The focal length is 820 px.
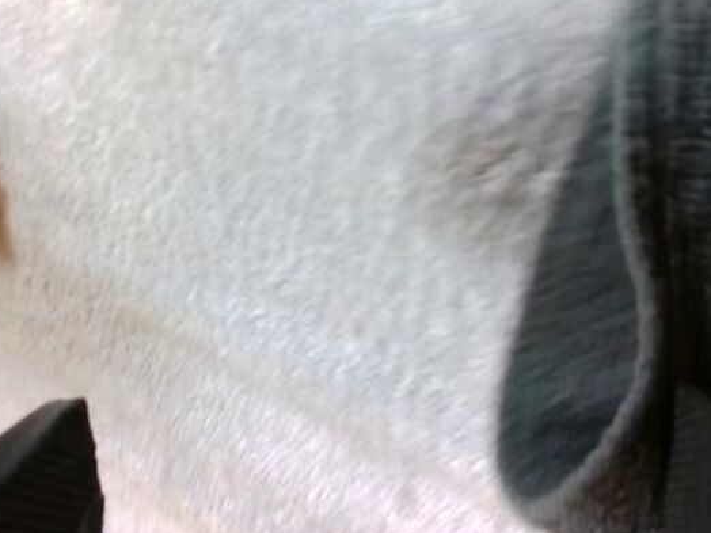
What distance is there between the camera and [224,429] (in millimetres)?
264

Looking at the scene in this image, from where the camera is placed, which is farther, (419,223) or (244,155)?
(244,155)

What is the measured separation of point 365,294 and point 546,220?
0.055m

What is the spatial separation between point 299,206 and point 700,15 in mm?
108

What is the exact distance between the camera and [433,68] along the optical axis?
0.176 m

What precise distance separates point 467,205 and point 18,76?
0.599 feet

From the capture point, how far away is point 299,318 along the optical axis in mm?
226

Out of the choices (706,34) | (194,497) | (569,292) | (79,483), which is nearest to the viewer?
(79,483)

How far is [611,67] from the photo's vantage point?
0.500 feet

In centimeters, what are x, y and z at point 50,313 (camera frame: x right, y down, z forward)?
(-11.7, 1.8, 31.8)

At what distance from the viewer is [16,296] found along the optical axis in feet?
1.088

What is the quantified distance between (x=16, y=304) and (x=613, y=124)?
26.1cm

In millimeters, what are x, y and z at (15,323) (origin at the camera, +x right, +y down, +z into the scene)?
(-140, 23, 339)

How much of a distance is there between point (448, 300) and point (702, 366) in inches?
2.49

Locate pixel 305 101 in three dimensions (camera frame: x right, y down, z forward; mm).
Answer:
(-12, -41, 202)

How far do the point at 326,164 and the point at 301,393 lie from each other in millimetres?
69

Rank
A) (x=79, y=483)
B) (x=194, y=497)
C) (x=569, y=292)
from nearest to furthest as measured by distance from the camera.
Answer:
(x=79, y=483) < (x=569, y=292) < (x=194, y=497)

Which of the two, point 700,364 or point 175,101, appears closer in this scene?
point 700,364

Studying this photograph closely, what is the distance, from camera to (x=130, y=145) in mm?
254

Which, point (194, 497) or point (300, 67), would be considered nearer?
point (300, 67)

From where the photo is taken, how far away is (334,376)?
0.733 feet

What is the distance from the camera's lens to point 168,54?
0.755 feet

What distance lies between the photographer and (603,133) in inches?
6.16
